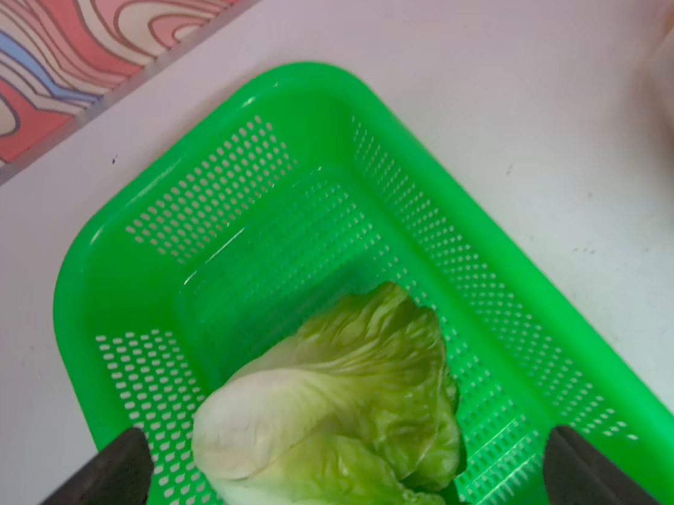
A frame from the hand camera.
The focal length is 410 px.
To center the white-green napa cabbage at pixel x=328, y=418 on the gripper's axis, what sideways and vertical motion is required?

Left: 8 millimetres / down: 110 millimetres

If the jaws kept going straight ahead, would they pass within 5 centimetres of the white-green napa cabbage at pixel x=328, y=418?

No

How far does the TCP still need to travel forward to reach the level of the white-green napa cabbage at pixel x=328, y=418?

99 millimetres

